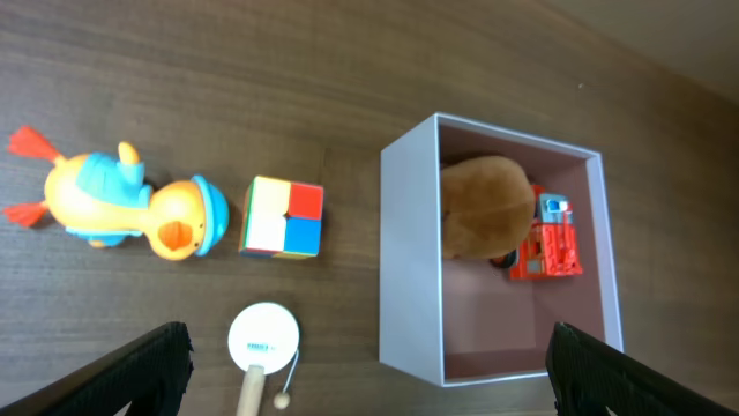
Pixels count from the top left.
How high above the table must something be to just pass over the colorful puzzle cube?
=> Approx. 5.0 cm.
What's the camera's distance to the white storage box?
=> Approx. 35.3 cm.
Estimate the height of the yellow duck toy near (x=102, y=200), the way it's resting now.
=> Approx. 5.2 cm.
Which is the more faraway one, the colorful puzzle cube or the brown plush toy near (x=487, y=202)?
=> The brown plush toy.
